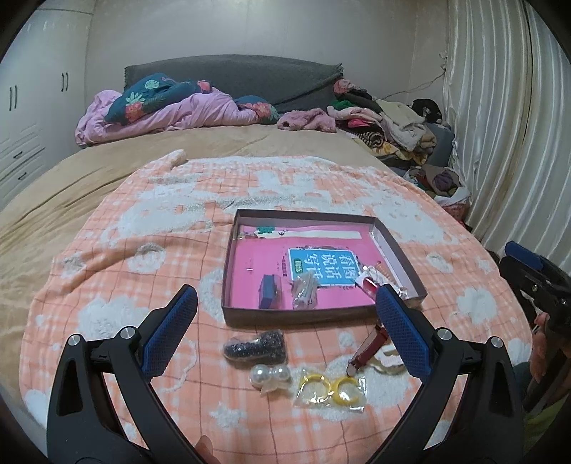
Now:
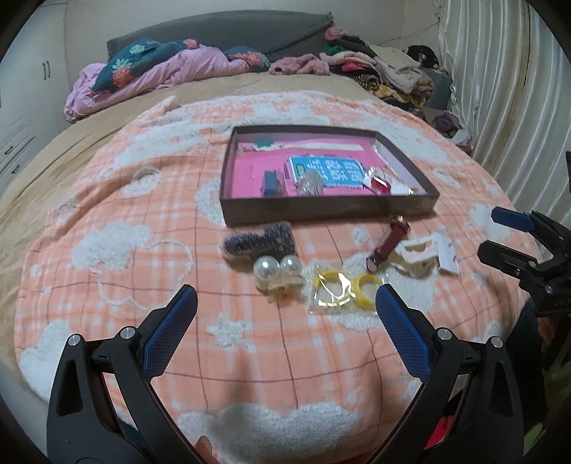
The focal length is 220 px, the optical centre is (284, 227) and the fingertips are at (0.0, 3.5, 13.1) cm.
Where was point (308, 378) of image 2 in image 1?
[289, 454]
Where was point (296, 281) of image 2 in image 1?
[284, 386]
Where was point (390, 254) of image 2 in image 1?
[370, 359]
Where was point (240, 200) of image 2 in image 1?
[239, 309]
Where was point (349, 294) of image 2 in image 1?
[328, 395]
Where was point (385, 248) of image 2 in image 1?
[365, 355]
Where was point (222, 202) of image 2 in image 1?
[223, 307]
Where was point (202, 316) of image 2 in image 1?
[205, 403]
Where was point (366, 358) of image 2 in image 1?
[337, 441]
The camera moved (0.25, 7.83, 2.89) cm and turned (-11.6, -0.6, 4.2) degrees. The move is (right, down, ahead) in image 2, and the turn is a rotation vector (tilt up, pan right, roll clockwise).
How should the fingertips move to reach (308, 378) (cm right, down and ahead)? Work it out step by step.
In image 1: (289, 454)
Lens distortion: too large to triangulate
Depth by eye ~ 15.0 cm
Right of the camera ~ 2.0 cm
Down from the camera ~ 12.6 cm
From the fingertips = (right, down, depth) - fingertips = (2.0, 12.6, 15.0) - (0.0, 3.5, 13.1) = (2.0, 9.1, 1.9) cm
Would the fingertips close on that exact spot? no
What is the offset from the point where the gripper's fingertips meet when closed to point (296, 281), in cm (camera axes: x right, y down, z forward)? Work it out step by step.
In image 1: (284, 386)
Lens distortion: too large to triangulate
Depth by eye ~ 19.2 cm
Right of the camera = (x - centre x) * depth / focal length = (296 - 284) * 19.2 / 220 = 1.0 cm
Down from the camera = (y - centre y) * depth / focal length = (281 - 227) * 19.2 / 220 = 4.7 cm
From the fingertips = (right, down, depth) - fingertips = (1.0, 4.7, 19.2) - (0.0, 3.5, 13.1) = (1.0, 1.2, 6.1) cm
Would the fingertips close on that exact spot? no
